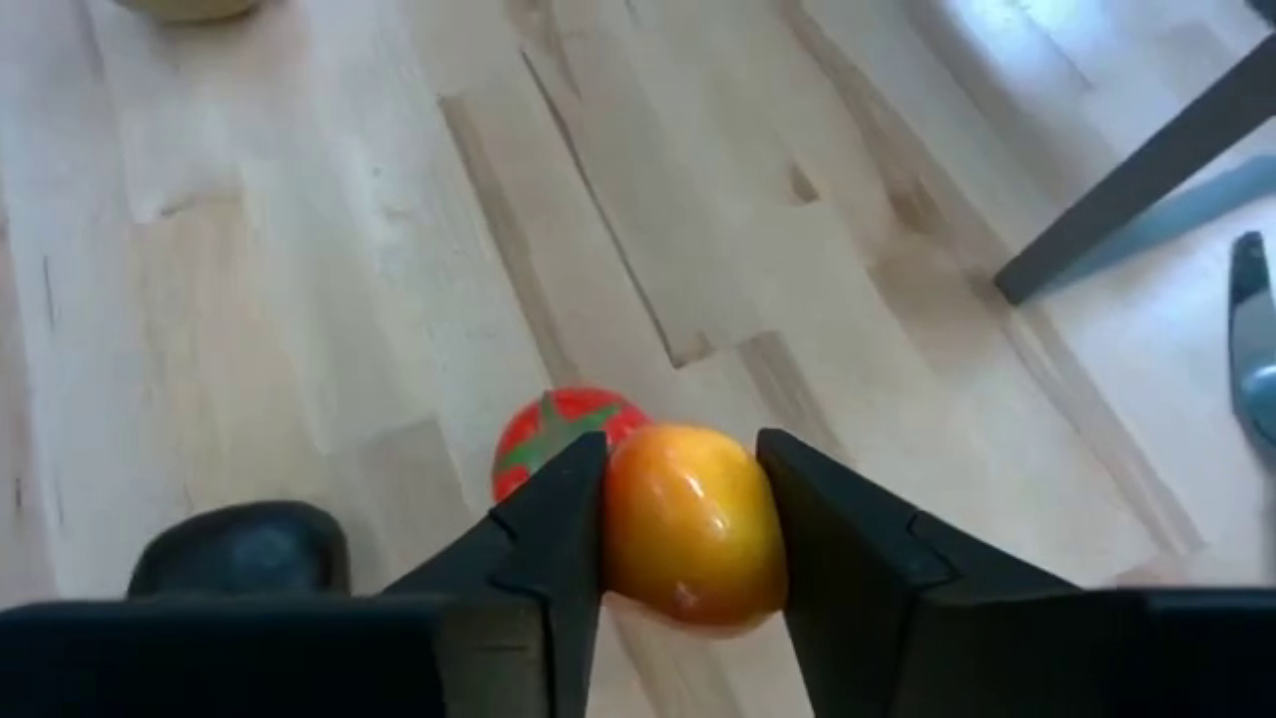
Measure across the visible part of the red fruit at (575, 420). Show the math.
Physical size: about 4.2 cm
Endpoints: (495, 460), (623, 397)
Size in the image = sqrt((623 - 495)^2 + (460 - 397)^2) = 143 px
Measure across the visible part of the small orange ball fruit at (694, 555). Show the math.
Physical size: about 2.7 cm
Endpoints: (694, 427), (694, 625)
Size in the image = 625 - 427 = 198 px
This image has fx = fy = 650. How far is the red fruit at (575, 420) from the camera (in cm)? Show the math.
Distance from the camera = focal length * physical size / size in the image = 650 * 4.2 / 143 = 19.1 cm
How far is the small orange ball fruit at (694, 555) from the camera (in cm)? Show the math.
Distance from the camera = focal length * physical size / size in the image = 650 * 2.7 / 198 = 8.9 cm
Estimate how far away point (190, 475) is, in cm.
22.6
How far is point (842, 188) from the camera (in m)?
0.271
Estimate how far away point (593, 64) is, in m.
0.292
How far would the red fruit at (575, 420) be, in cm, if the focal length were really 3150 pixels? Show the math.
Distance from the camera = focal length * physical size / size in the image = 3150 * 4.2 / 143 = 92.5 cm
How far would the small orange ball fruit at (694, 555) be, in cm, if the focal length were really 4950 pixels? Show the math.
Distance from the camera = focal length * physical size / size in the image = 4950 * 2.7 / 198 = 67.5 cm
